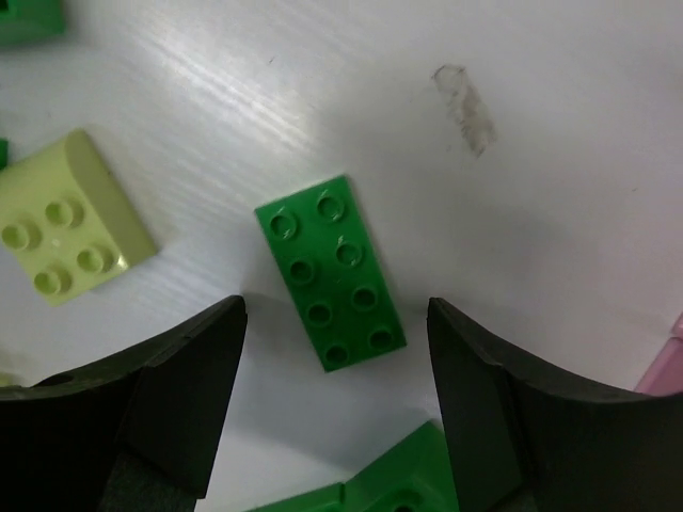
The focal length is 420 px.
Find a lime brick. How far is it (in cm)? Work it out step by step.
Location: (72, 228)
Opposite edges: (26, 158), (102, 282)
Size in pixels = √((102 − 26)² + (282 − 158)²) = 145 px
True size ≈ 4.5 cm
Distance = focal length × true size / size in pixels = 420 × 4.5 / 145 = 13.0 cm
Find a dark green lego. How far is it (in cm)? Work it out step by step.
Location: (321, 248)
Opposite edges: (300, 192), (364, 360)
Size in pixels = √((364 − 300)² + (360 − 192)²) = 180 px
True size ≈ 6.1 cm
Distance = focal length × true size / size in pixels = 420 × 6.1 / 180 = 14.2 cm
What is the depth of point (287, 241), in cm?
13.7
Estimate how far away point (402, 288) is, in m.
0.150
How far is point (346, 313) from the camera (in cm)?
14.2
